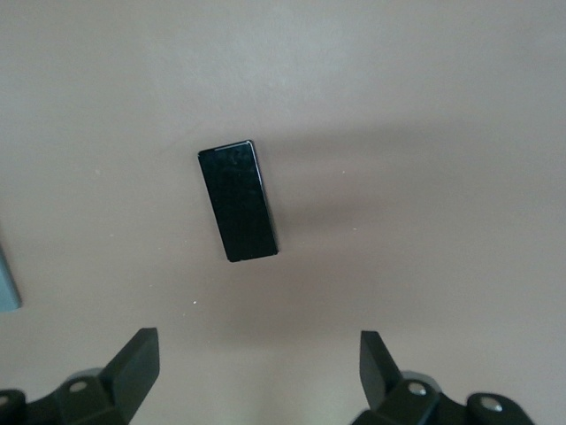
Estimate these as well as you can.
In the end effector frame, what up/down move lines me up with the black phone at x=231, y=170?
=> Up by 8.3 centimetres.
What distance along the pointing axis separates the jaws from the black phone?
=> 28.8 centimetres.
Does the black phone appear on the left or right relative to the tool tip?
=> Left.
